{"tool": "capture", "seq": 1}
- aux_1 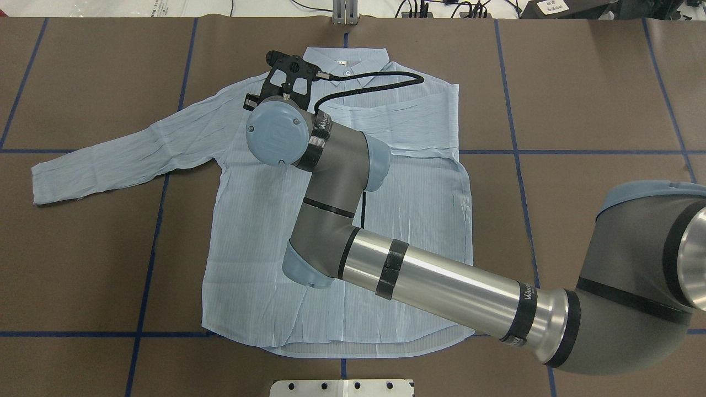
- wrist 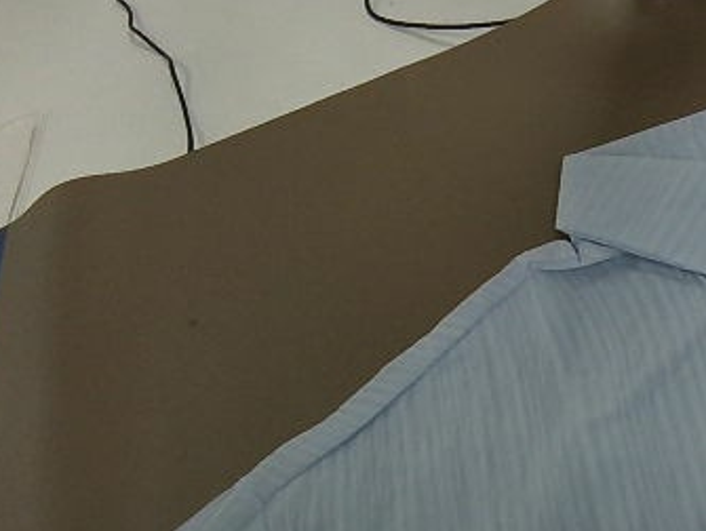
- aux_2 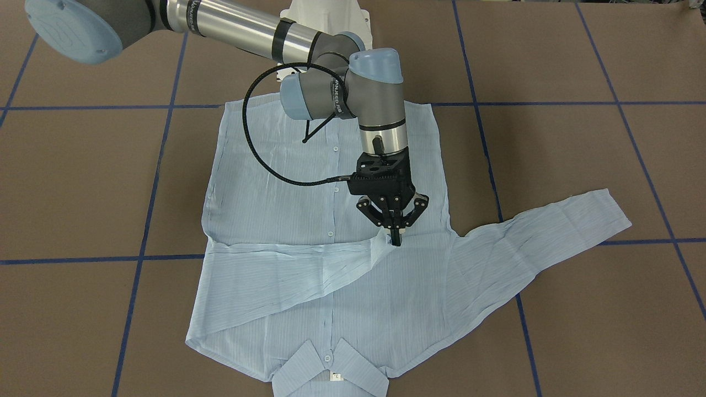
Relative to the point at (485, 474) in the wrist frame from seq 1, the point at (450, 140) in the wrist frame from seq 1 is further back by 11.2 cm.
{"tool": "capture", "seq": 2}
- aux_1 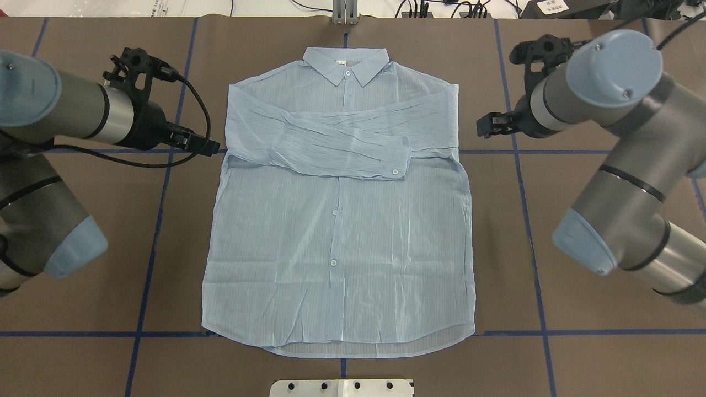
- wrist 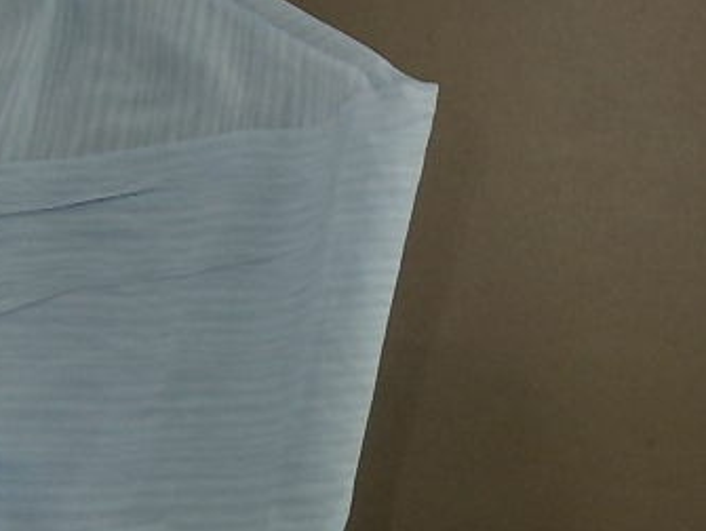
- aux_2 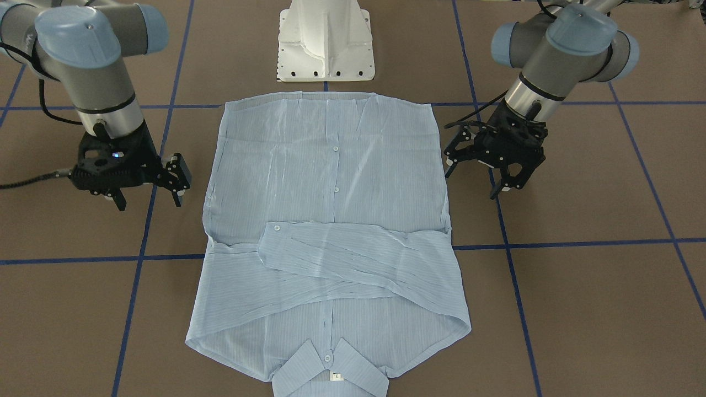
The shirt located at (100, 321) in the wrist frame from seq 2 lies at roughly 35.0 cm from the camera.
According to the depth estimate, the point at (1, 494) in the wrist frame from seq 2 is 33.1 cm from the camera.
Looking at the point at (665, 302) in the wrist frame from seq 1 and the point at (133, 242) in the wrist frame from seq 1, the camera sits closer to the point at (665, 302) in the wrist frame from seq 1.
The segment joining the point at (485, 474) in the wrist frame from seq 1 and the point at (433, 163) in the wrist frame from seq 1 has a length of 16.2 cm.
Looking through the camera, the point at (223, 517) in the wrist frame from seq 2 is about 32.2 cm away.
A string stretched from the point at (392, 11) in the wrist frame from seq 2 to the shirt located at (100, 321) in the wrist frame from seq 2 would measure 16.3 cm.
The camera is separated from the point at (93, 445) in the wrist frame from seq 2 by 33.6 cm.
